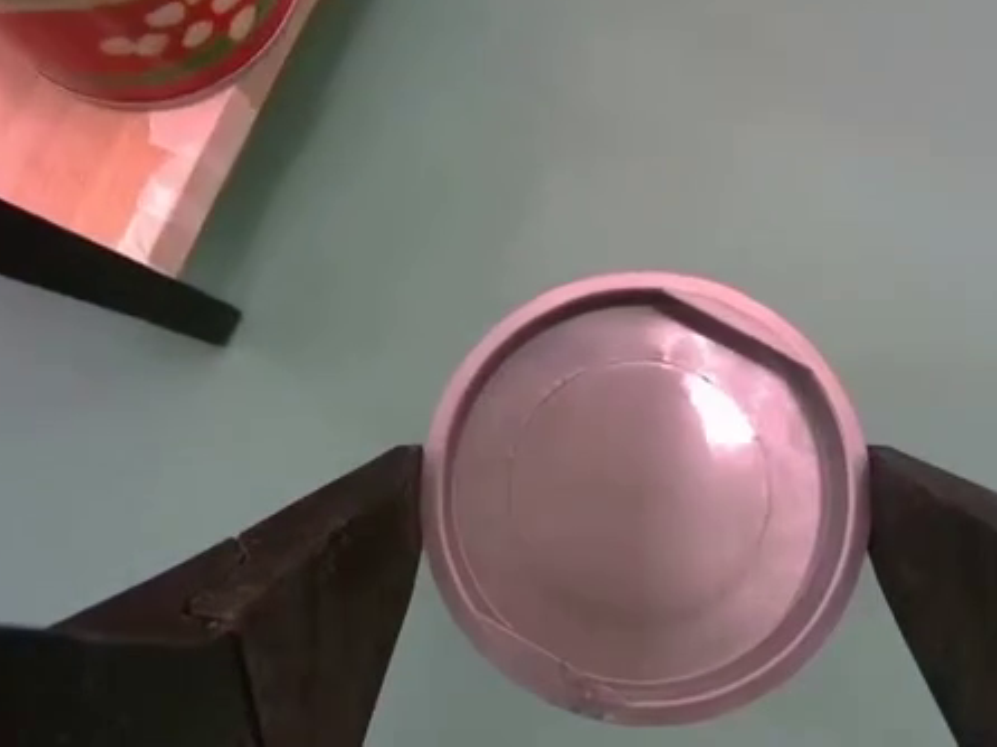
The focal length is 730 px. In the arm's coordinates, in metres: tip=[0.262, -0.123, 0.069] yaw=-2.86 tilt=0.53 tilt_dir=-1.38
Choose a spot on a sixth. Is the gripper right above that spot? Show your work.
Sixth: at (638, 497)
Where the gripper would land: (645, 477)
Offset right in the image ≈ -0.003 m
Offset up in the image ≈ -0.002 m
Image right, in the arm's axes = (cos(yaw), sin(yaw)) = (cos(-2.86), sin(-2.86)) = (-0.961, -0.278)
Image up, in the arm's axes = (-sin(yaw), cos(yaw)) = (0.278, -0.961)
Move = offset right × image right + offset up × image up = -0.003 × (-0.961, -0.278) + (-0.002) × (0.278, -0.961) = (0.002, 0.003) m
Goal = tip + move = (0.262, -0.123) + (0.002, 0.003) = (0.264, -0.120) m
Length of the move = √(0.002² + 0.003²) = 0.004 m
Lined up (within 0.02 m)? 0.004 < 0.02, so yes
